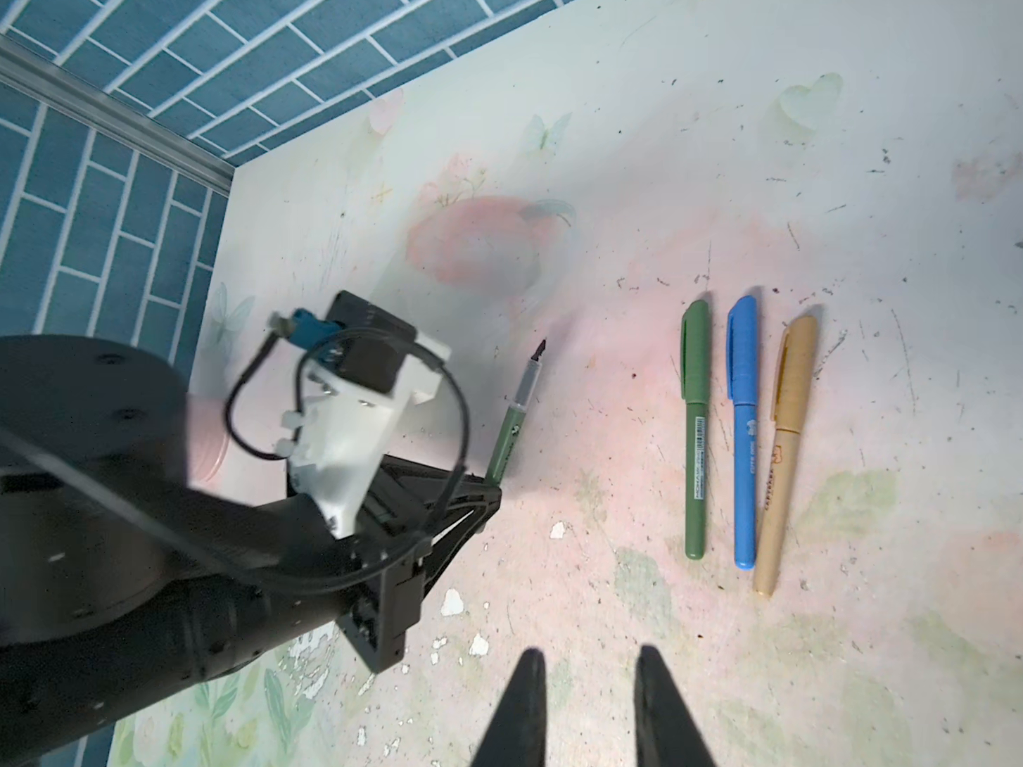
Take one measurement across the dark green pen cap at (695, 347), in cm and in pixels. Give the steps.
Actual size: about 5.8 cm
Edges: (695, 301), (695, 403)
Size in the image = 403 - 301 = 102 px
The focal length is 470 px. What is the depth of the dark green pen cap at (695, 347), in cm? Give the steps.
Distance from the camera = focal length * actual size / size in the image = 470 * 5.8 / 102 = 26.7 cm
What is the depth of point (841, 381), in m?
0.25
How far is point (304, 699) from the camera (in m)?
0.40
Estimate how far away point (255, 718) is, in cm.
42.5
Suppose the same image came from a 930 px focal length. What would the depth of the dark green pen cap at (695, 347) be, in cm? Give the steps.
Distance from the camera = focal length * actual size / size in the image = 930 * 5.8 / 102 = 52.9 cm
